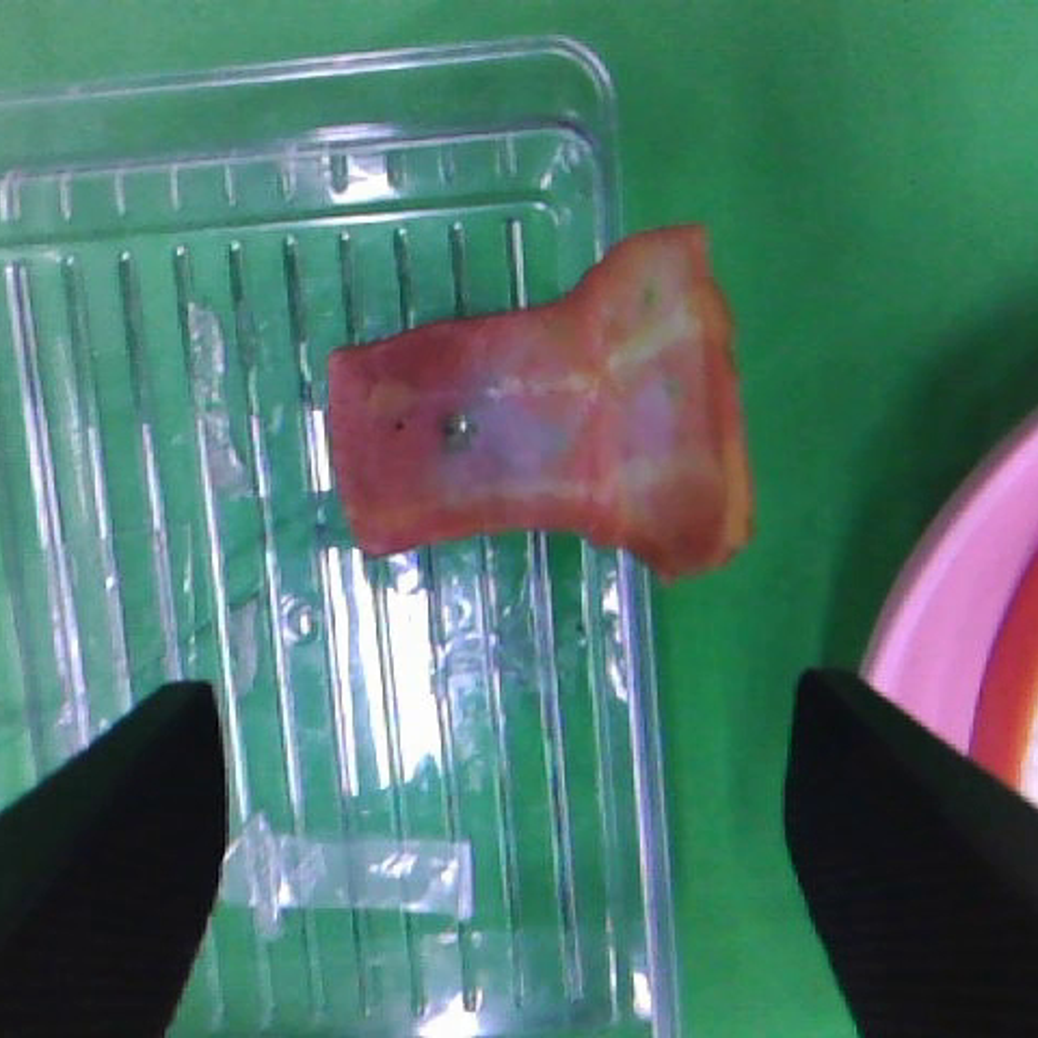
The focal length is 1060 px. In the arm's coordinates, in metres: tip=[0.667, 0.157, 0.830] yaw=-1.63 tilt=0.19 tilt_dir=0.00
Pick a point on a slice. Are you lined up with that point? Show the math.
Slice: pixel (552, 453)
Going straight down, the gripper lands at: (497, 546)
Offset right in the picture: about 0.011 m
Offset up in the picture: about 0.021 m
Picture right, in the arm's axes = (cos(yaw), sin(yaw)) = (cos(-1.63), sin(-1.63)) = (-0.059, -0.998)
Picture up, in the arm's axes = (-sin(yaw), cos(yaw)) = (0.998, -0.059)
Move = offset right * picture right + offset up * picture up = 0.011 * (-0.059, -0.998) + 0.021 * (0.998, -0.059) = (0.020, -0.012) m
Target = tip + move = (0.667, 0.157) + (0.020, -0.012) = (0.687, 0.145) m
Length of the move = sqrt(0.020^2 + (-0.012)^2) = 0.023 m
Lined up (within 0.02 m)? 0.023 >= 0.02, so no
